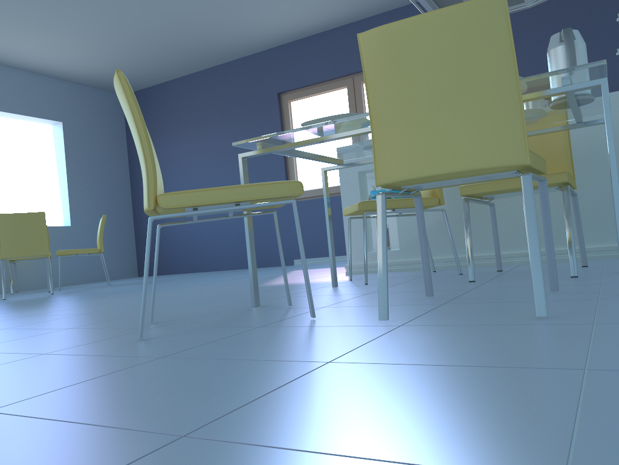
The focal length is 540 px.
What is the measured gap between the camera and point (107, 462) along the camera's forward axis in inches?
21.3

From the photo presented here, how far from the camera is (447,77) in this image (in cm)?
122

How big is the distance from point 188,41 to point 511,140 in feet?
17.1

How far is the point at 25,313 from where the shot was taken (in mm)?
2621

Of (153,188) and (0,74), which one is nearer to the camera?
(153,188)

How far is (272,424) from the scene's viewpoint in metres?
0.61

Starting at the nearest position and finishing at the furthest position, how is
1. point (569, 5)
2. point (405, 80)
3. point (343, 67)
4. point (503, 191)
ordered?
1. point (405, 80)
2. point (503, 191)
3. point (569, 5)
4. point (343, 67)

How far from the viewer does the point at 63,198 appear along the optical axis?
6524 millimetres

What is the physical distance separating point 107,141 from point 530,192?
6.78m

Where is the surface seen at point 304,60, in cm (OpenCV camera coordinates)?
(-6, -190, 594)

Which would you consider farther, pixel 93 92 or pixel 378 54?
pixel 93 92

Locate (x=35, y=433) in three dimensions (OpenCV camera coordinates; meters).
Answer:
(-0.34, 0.25, 0.66)

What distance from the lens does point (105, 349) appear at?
1.27m

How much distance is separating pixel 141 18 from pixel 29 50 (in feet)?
4.66

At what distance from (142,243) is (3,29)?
3.07 metres

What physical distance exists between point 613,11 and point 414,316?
4.40 m

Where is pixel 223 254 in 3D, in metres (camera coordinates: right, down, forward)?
(-1.06, 0.27, 6.57)

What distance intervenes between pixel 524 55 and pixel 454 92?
4145 millimetres

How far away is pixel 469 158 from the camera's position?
121 cm

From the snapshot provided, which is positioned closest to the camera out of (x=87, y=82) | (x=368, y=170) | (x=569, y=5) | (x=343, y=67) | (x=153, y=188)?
(x=153, y=188)

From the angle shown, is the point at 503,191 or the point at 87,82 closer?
the point at 503,191

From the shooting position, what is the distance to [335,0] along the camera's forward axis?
5109 mm

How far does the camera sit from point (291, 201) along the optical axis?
4.75 feet
